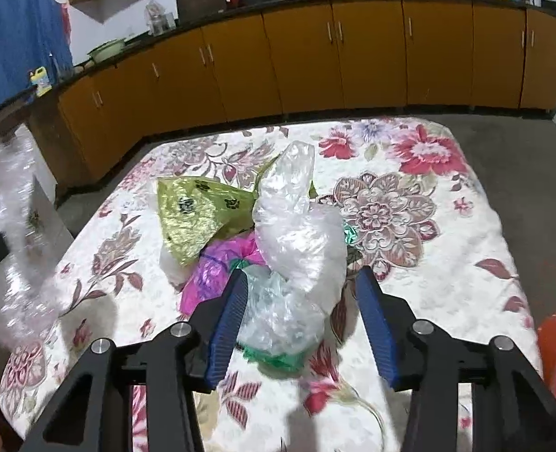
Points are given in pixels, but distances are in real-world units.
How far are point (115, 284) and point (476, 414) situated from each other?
1.074 feet

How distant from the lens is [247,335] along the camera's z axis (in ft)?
0.528

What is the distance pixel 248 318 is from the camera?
16.3cm

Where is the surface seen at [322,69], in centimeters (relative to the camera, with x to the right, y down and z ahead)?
(23.3, -86.2, 138.1)

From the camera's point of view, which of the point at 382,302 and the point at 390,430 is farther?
the point at 390,430

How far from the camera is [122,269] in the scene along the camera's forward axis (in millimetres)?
293

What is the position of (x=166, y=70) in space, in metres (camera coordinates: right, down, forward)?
(-0.749, -0.982, 1.533)

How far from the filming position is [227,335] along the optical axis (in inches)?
3.42

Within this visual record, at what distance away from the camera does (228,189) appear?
256 mm

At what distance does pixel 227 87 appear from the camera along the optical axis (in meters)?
1.556

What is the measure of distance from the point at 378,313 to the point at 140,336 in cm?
22.3

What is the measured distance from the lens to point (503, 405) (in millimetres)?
40

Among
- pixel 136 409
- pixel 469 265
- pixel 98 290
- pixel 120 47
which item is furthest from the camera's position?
pixel 120 47

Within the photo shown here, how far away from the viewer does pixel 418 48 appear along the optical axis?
1.158 m

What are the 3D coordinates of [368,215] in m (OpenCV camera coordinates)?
(0.090, -0.010, 0.271)

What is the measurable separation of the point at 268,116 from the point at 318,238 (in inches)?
65.35

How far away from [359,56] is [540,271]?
133.8 cm

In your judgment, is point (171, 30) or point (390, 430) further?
point (171, 30)

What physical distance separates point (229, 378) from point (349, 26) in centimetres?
156.8

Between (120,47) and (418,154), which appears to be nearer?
(418,154)

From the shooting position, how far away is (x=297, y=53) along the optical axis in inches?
52.86

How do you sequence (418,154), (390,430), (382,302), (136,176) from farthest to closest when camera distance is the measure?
(136,176), (418,154), (390,430), (382,302)

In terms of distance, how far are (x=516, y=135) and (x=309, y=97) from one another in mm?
1263
